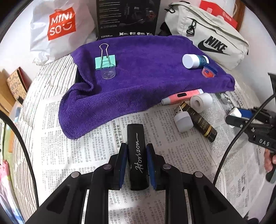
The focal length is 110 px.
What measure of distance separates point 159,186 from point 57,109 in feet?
0.605

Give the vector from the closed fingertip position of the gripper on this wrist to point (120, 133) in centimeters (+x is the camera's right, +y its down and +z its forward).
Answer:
(-2.0, -1.7, 0.5)

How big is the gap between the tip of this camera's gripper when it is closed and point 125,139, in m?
0.016

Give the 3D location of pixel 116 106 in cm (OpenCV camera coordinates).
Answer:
(-2.5, -1.7, 13.1)

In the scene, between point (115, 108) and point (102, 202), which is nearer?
point (102, 202)

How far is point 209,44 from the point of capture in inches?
9.22

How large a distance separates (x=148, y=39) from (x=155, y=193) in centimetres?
34.1

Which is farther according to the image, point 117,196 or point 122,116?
point 122,116

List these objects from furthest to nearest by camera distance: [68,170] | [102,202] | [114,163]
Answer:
[68,170] > [114,163] > [102,202]

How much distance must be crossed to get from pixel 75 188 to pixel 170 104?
0.528ft

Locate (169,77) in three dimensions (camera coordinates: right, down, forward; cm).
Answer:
(6.4, -8.2, 18.7)

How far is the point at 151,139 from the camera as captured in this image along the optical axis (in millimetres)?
134

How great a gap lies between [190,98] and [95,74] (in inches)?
7.02

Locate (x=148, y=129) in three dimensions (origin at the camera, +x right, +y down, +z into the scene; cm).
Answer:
(1.6, 1.3, 14.1)

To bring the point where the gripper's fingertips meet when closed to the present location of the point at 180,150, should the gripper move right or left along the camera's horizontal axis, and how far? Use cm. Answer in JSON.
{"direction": "right", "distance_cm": 5.9}

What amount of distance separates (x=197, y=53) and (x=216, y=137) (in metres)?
0.256

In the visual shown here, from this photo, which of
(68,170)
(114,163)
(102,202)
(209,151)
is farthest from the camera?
(209,151)

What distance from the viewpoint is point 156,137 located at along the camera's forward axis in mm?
136

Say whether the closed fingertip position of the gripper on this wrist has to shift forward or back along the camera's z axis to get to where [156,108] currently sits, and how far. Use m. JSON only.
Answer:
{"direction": "forward", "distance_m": 0.026}

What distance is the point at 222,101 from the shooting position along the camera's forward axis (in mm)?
179

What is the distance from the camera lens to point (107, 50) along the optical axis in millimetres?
220

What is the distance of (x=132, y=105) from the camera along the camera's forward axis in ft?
0.457

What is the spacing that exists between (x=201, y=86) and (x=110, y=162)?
7.32 inches

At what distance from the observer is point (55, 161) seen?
0.106m

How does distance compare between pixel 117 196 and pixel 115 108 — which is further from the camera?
pixel 115 108

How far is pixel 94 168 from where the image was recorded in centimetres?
11.1

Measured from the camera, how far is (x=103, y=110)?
12.8cm
